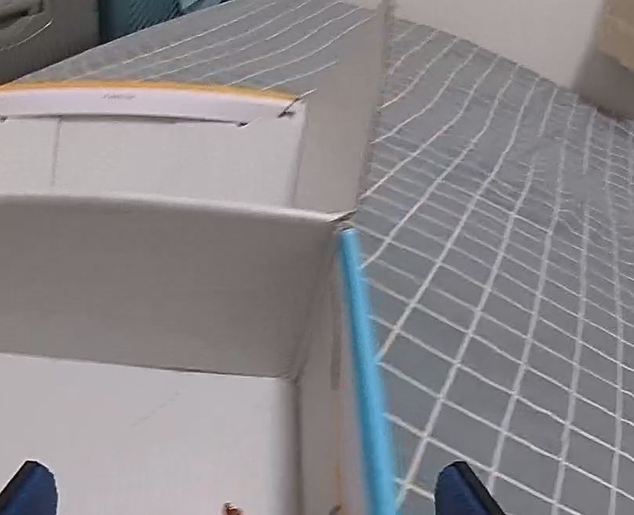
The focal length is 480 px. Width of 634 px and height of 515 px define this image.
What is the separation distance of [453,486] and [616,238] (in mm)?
641

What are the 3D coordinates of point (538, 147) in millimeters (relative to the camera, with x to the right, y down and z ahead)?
(387, -202, 770)

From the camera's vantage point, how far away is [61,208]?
0.195 m

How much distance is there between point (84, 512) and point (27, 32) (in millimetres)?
835

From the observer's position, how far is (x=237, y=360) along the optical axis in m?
0.271

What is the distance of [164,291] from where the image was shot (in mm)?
233

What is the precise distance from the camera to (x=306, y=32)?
948 millimetres

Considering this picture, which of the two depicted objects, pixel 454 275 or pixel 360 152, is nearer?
pixel 360 152

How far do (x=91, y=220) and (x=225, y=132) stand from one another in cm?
24.5

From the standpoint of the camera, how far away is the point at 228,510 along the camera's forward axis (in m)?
0.215

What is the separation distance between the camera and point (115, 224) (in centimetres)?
20.5

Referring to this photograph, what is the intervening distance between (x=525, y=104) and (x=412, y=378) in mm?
774

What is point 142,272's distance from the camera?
22.4 cm

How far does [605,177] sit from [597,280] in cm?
36.3

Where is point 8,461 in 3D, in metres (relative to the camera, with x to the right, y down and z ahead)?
(-0.165, 0.105, 0.204)

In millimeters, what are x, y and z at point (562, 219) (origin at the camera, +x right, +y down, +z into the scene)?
(325, -61, 585)

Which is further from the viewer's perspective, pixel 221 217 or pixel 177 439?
pixel 177 439

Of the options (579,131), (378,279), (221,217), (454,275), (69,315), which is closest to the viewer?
(221,217)

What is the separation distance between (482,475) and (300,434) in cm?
11.7

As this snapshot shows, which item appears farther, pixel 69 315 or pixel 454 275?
pixel 454 275

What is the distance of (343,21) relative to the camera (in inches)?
39.82

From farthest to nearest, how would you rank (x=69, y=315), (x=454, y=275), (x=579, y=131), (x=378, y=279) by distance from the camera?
(x=579, y=131) > (x=454, y=275) > (x=378, y=279) > (x=69, y=315)

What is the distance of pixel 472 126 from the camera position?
768 millimetres
